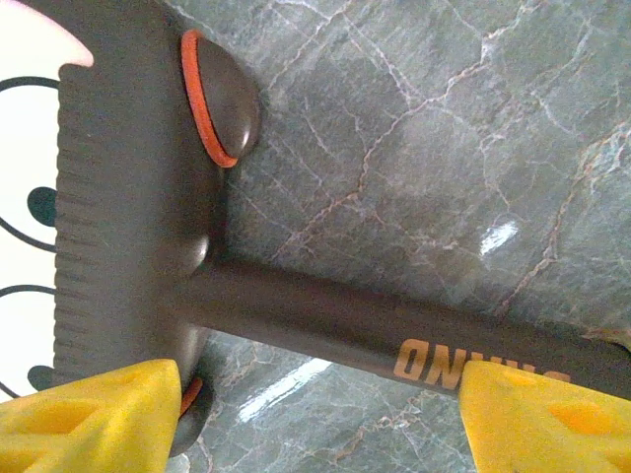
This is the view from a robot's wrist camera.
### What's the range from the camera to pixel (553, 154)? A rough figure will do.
Approx. 0.10 metres.

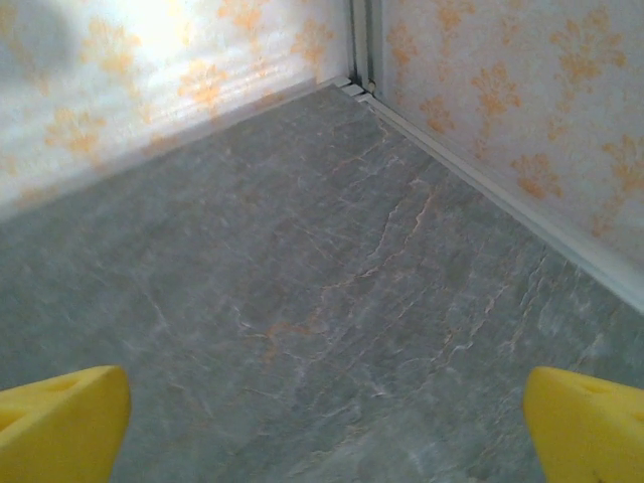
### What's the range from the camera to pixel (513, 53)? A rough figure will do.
Approx. 0.34 metres.

